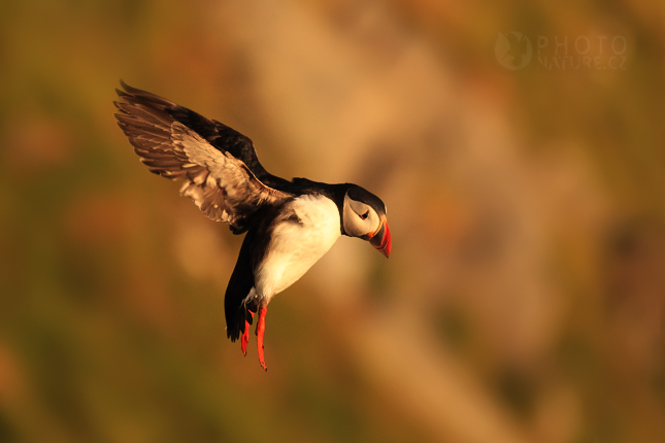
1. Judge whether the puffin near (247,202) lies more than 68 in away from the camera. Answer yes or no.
no
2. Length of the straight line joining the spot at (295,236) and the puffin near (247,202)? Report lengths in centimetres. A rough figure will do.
~6 cm
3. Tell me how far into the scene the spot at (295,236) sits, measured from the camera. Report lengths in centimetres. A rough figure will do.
~92 cm
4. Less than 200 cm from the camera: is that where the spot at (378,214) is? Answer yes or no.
yes
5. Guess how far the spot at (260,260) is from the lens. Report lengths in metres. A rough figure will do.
~0.94 m
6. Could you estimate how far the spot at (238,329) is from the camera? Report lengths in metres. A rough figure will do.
~0.97 m
